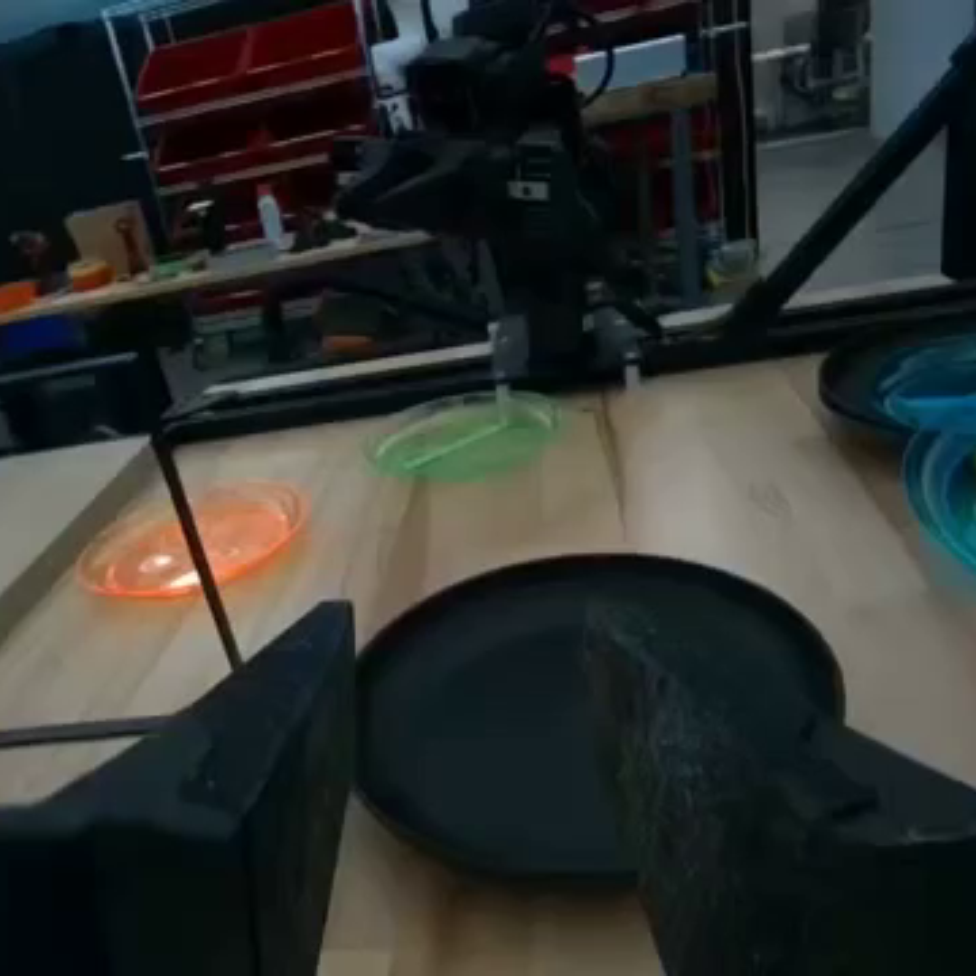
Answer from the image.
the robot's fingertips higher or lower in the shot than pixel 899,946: higher
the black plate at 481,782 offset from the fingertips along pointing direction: 18.4 centimetres
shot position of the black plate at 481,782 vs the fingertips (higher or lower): lower
